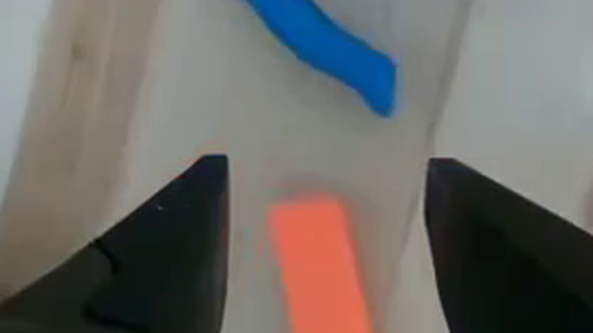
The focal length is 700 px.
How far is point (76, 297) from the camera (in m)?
0.062
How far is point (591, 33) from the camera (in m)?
0.195
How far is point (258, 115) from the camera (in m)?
0.220
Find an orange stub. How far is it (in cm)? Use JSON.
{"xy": [325, 292], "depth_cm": 20.3}
